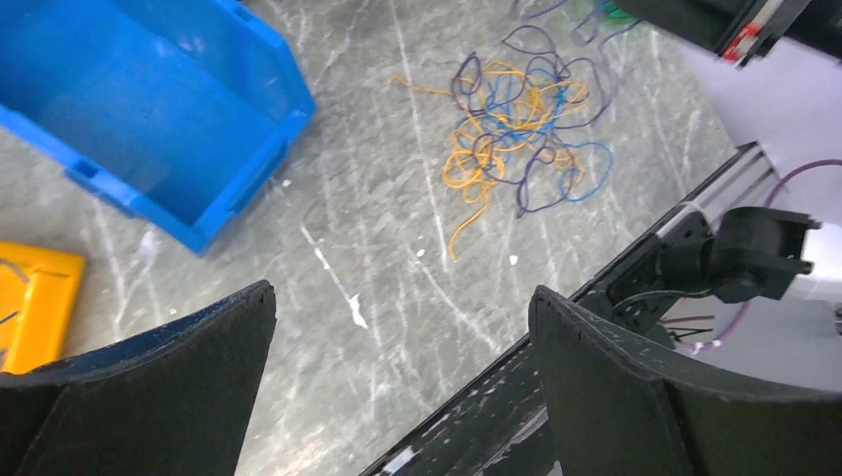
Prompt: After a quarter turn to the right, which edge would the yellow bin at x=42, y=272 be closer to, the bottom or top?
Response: top

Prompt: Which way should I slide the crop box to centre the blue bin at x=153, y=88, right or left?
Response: left

